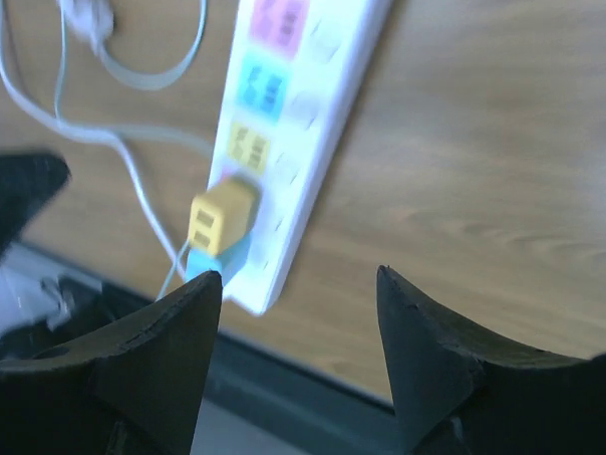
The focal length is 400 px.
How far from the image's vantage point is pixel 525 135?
209 millimetres

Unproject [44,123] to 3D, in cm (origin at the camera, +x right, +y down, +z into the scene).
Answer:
(-25.9, -10.4, 39.8)

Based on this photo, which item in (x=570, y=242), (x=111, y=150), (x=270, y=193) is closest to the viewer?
(x=570, y=242)

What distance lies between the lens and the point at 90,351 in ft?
0.25

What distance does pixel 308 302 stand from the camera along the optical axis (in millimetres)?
340

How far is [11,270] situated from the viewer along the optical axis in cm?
59.5

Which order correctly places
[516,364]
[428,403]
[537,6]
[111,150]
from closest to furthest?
1. [516,364]
2. [428,403]
3. [537,6]
4. [111,150]

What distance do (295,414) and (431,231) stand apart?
26.9cm

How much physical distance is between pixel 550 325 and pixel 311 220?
17.5cm

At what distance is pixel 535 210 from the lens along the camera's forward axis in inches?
8.79

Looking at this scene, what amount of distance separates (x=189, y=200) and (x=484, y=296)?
0.25m

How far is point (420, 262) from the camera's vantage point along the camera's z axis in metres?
0.27

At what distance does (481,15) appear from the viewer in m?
0.20

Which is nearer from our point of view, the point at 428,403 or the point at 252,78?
the point at 428,403

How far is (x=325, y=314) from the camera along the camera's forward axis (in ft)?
1.11

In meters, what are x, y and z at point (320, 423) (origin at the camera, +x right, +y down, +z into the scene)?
(0.018, 0.201, 0.406)

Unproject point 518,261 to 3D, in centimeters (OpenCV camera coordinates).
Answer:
(13.3, 2.1, 24.1)

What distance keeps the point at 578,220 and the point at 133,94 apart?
329mm

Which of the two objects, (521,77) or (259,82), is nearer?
(521,77)

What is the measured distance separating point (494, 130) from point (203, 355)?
18.9 cm

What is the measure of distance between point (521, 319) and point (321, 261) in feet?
0.48

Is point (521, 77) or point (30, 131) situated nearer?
point (521, 77)

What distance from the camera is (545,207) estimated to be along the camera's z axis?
220 millimetres
